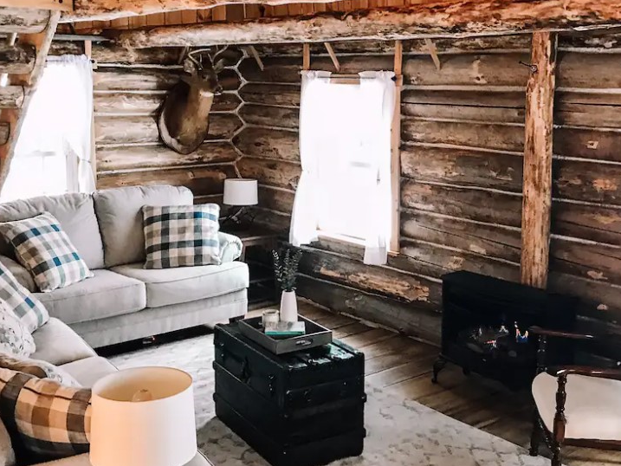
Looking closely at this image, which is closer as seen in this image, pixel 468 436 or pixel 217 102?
pixel 468 436

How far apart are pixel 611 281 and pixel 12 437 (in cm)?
364

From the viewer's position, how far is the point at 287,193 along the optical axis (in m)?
7.38

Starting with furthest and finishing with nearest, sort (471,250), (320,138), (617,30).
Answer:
1. (320,138)
2. (471,250)
3. (617,30)

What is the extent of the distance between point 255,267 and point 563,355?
3426mm

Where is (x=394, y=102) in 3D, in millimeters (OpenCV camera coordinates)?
(674, -1045, 6074)

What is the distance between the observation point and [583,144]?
191 inches

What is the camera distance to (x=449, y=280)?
535cm

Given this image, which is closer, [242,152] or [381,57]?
[381,57]

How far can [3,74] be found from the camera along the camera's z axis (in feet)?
15.0

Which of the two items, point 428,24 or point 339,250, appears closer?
point 428,24

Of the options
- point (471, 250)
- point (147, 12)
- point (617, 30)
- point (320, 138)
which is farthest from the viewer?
point (320, 138)

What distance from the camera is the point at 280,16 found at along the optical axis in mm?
5311

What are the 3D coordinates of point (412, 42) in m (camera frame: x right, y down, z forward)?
(0.79, -1.48, 5.85)

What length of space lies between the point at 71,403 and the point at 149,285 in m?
3.27

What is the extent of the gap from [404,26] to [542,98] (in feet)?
3.37

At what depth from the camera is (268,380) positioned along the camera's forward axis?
163 inches

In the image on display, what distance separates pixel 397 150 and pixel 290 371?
266 cm

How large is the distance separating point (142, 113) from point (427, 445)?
13.8 feet

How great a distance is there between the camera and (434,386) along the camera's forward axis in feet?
17.2

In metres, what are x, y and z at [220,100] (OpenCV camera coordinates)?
(-0.89, -1.31, 7.58)

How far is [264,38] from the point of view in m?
5.49

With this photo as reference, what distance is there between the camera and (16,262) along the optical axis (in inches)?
217
